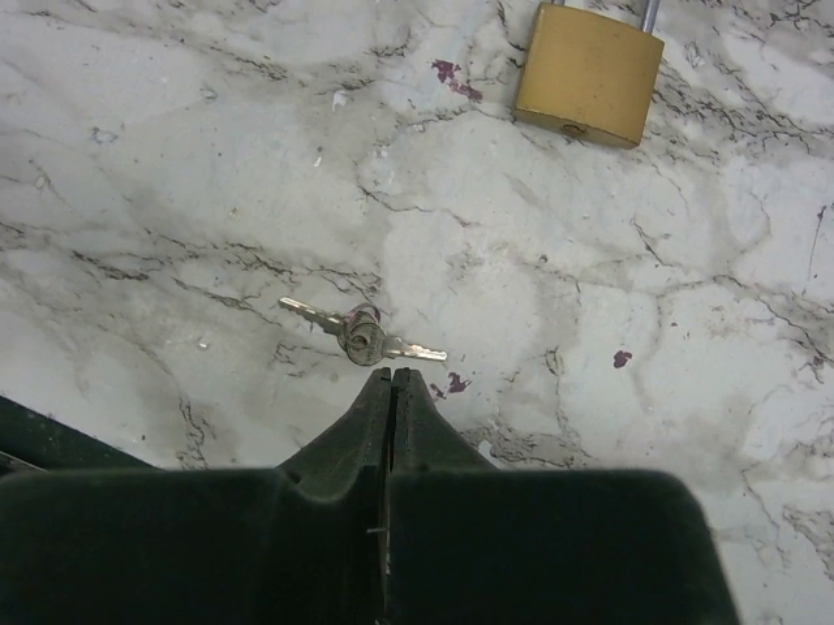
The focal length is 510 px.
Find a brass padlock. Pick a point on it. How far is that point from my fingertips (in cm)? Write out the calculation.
Where the fingertips would meet: at (400, 383), depth ≈ 14.9 cm
Brass padlock: at (592, 65), depth ≈ 20.7 cm
Ahead = object depth - fingertip depth = 20.7 - 14.9 = 5.8 cm
Right of the fingertips ≈ 7.6 cm
Down from the fingertips ≈ -12.2 cm
Straight-line distance = √(ahead² + right² + down²) = √(5.8² + 7.6² + (-12.2)²) = 15.5 cm
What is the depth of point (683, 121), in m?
0.23
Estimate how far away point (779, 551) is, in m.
0.26
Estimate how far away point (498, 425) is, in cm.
23.5
